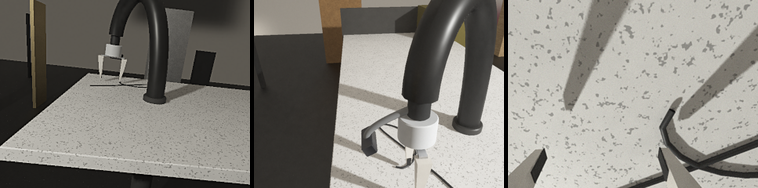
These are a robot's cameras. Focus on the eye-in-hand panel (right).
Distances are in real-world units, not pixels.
Input: Next, the distance between the spot at [585, 138] and the spot at [513, 118].
Output: 61 mm
Input: At what distance from the camera does the spot at [513, 118] appear?
Output: 123 mm
Input: what is distance of the spot at [714, 35] to the camera
Output: 111 mm
Input: Checking: how far is the spot at [714, 2] from my camera right now?
Output: 104 mm
